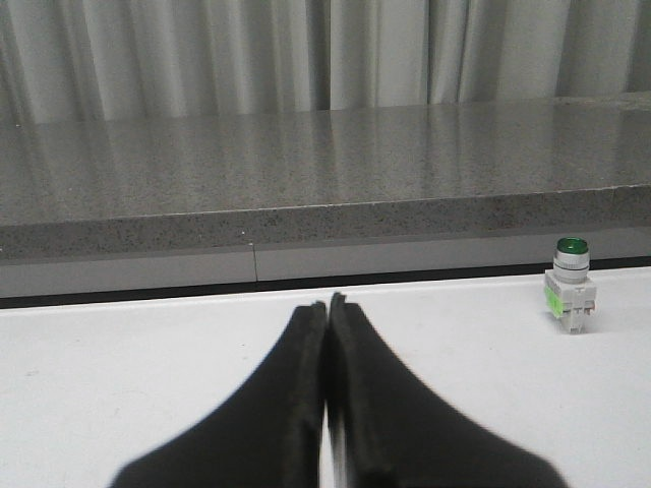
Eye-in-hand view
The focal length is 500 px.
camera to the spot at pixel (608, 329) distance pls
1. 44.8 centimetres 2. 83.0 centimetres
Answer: 1.
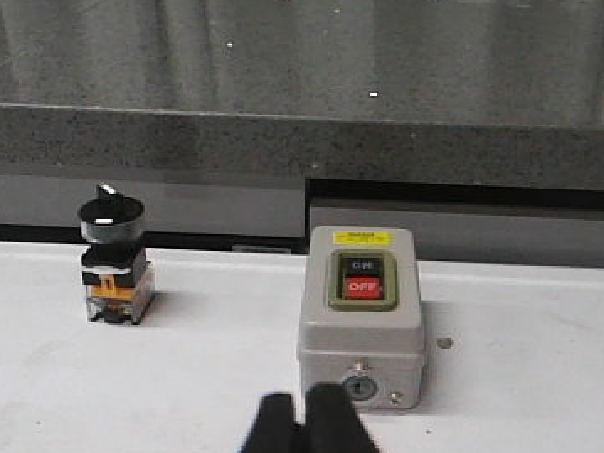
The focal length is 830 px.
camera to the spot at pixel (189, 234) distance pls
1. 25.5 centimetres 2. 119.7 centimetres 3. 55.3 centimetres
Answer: 3.
